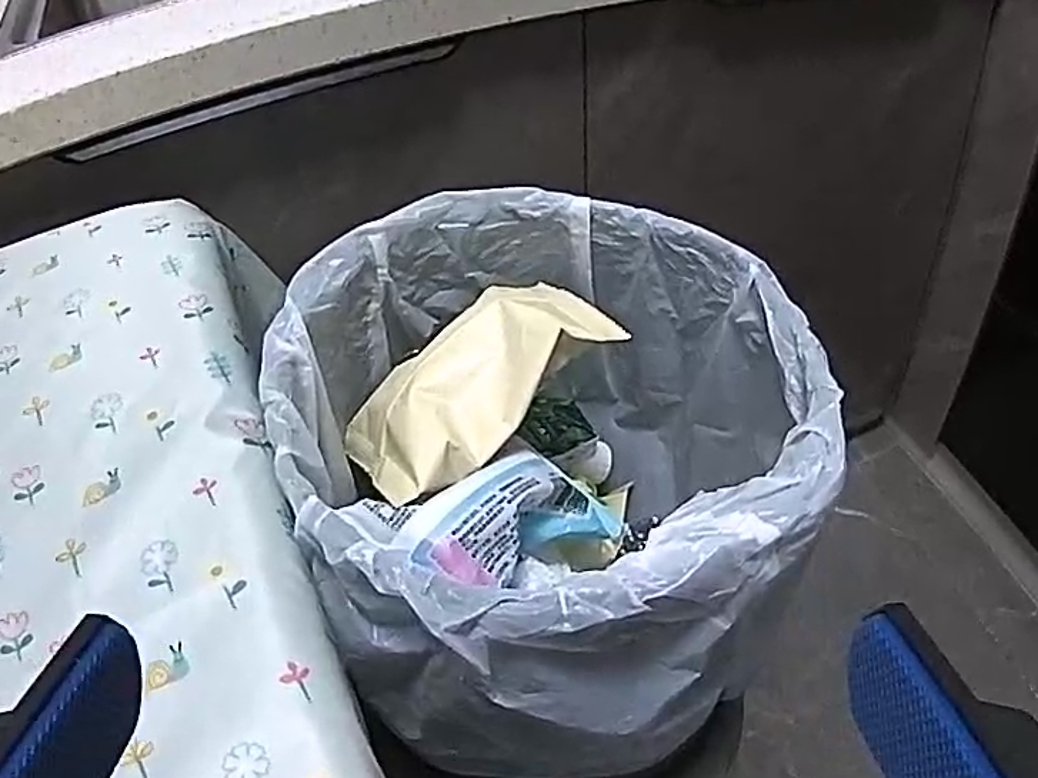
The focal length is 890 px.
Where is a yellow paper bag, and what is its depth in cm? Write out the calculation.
Location: (474, 377)
Endpoints: (369, 477), (575, 297)
Apparent size = √((575 - 369)² + (477 - 297)²) = 274 px
True size ≈ 13.2 cm
Distance = focal length · true size / apparent size = 890 · 13.2 / 274 = 42.9 cm
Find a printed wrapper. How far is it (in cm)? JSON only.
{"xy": [474, 536], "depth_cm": 37.2}
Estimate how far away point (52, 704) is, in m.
0.087
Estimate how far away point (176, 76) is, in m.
0.530
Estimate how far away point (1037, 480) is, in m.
0.981
